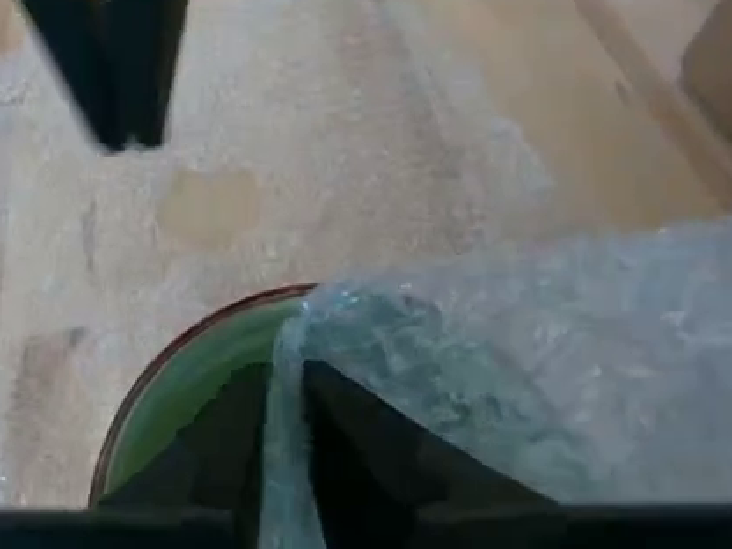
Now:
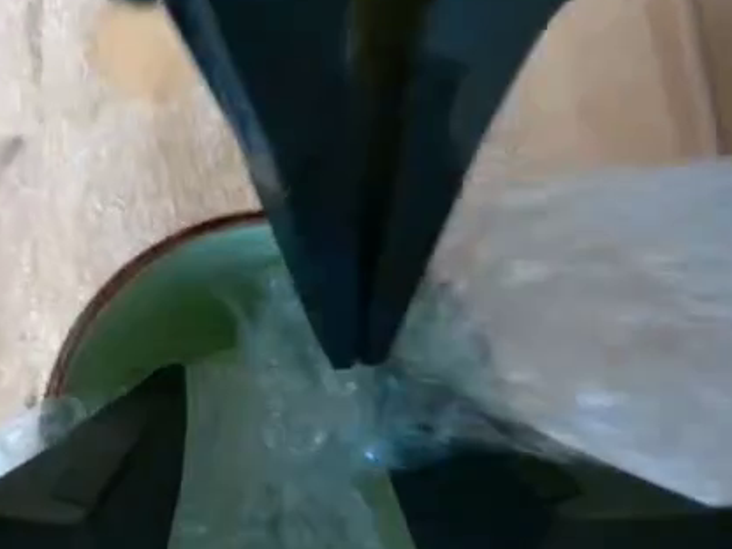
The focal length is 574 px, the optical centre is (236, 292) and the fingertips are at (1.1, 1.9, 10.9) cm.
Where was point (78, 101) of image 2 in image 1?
[150, 261]
